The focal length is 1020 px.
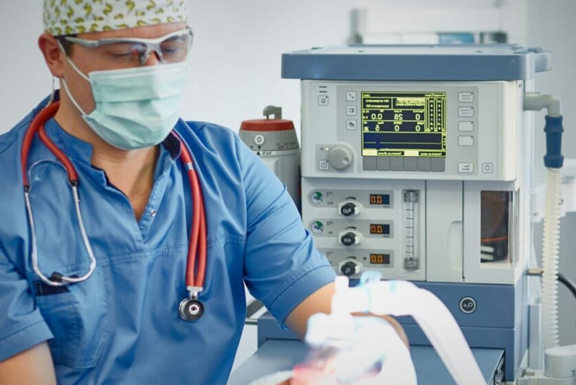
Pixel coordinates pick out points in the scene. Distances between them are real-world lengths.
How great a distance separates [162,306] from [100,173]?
24 cm

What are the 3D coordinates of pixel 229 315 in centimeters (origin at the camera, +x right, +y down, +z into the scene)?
(-10, 21, 172)

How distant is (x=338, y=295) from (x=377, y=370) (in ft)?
0.76

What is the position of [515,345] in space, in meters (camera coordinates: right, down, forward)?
(0.50, 0.34, 2.24)

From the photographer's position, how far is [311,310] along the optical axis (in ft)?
5.69

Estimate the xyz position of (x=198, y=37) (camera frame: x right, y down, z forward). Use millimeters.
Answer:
(-275, -480, 3173)

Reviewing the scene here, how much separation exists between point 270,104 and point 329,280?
1.71 m

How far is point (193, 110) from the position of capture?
3130mm

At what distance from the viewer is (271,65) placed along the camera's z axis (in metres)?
3.40

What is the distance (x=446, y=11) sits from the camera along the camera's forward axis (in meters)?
3.60

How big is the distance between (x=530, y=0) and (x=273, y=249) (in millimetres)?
2322

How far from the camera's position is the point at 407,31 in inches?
142

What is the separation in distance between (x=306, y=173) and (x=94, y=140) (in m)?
0.72

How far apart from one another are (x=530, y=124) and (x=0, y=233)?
1.43 m

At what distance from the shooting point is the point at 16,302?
1487mm

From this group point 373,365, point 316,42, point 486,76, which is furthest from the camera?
point 316,42

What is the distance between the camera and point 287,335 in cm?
232

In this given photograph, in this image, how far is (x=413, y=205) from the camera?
2.27m

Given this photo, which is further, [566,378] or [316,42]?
[316,42]

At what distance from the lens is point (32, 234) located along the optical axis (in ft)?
5.11

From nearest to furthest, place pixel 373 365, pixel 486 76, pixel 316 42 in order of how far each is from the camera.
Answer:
pixel 373 365, pixel 486 76, pixel 316 42

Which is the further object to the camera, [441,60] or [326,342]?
[441,60]

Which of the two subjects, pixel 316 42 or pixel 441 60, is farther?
pixel 316 42
